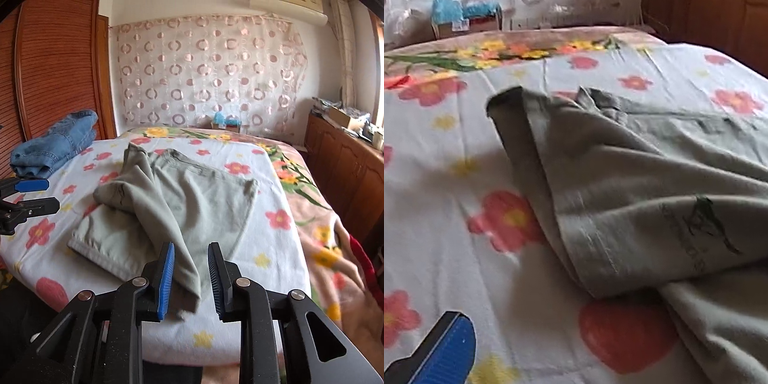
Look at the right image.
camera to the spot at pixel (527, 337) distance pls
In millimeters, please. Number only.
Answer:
180
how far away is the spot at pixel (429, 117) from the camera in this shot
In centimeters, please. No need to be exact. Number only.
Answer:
33
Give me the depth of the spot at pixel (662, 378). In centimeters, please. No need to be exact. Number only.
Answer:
16
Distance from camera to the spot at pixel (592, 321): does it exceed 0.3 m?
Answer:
No.
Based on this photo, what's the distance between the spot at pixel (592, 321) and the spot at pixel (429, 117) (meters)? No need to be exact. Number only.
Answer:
0.23
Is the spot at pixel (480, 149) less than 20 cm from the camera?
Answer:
No.
